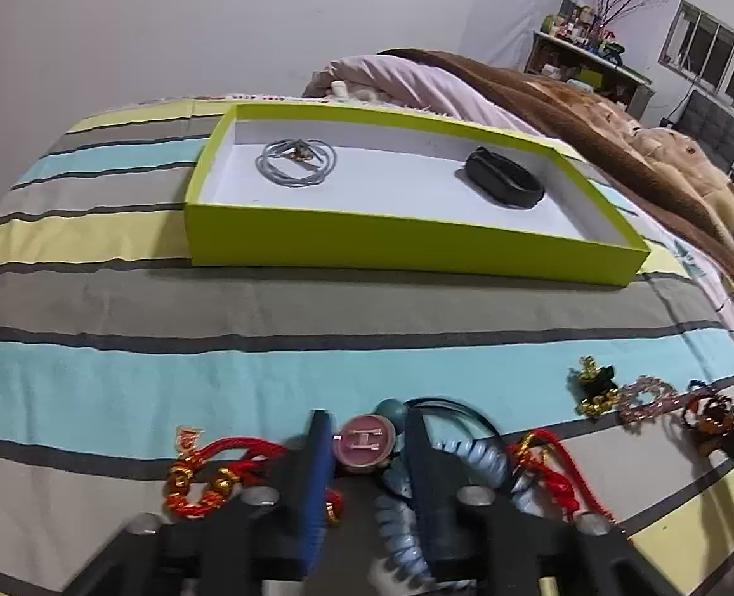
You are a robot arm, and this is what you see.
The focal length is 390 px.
If you measured from the camera, would the point at [552, 161] or the lime green box at [413, 252] be closer? Answer in a sentence. Answer: Between the point at [552, 161] and the lime green box at [413, 252], the one that comes first in depth is the lime green box at [413, 252].
closer to camera: the point at [567, 304] or the point at [286, 427]? Answer in a sentence. Answer: Looking at the point at [567, 304] and the point at [286, 427], what sits nearer the lens is the point at [286, 427].
Estimate the distance between the camera and the point at [222, 145]. Tell me briefly. Answer: The camera depth at the point at [222, 145] is 23.1cm.
Please report the distance between the lens and the point at [478, 50]. Tell me briefly. Answer: The camera depth at the point at [478, 50] is 168.4cm.
I need the actual distance from the point at [273, 345] to the lime green box at [413, 252], not the on-screen one. Answer in a sentence. Answer: The distance separating the point at [273, 345] and the lime green box at [413, 252] is roughly 8.0cm.
Roughly how far is the point at [552, 161] from the point at [222, 145] in the actual scene? Answer in a sentence. Answer: The distance of the point at [552, 161] from the point at [222, 145] is about 27.9cm.
how far away is the point at [467, 482] from the point at [567, 304]
Answer in a sentence. Answer: The distance of the point at [567, 304] from the point at [467, 482] is about 15.9cm.
